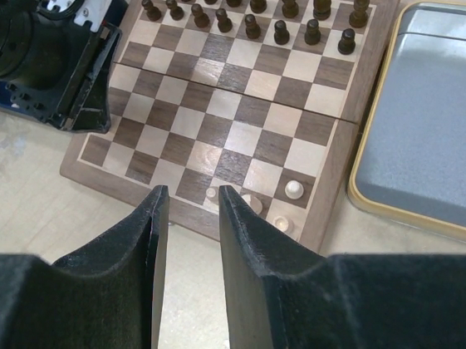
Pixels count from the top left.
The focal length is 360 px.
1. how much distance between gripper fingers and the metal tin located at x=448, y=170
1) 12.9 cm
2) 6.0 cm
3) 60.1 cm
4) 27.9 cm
4
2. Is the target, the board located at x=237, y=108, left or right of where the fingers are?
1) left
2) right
2
